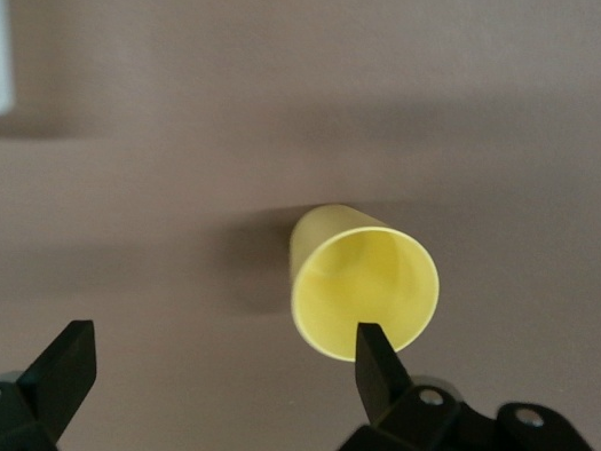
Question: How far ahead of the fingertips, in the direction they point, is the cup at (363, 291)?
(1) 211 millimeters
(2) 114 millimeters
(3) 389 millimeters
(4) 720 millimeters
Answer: (2)

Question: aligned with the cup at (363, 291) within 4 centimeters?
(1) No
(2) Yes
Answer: (1)

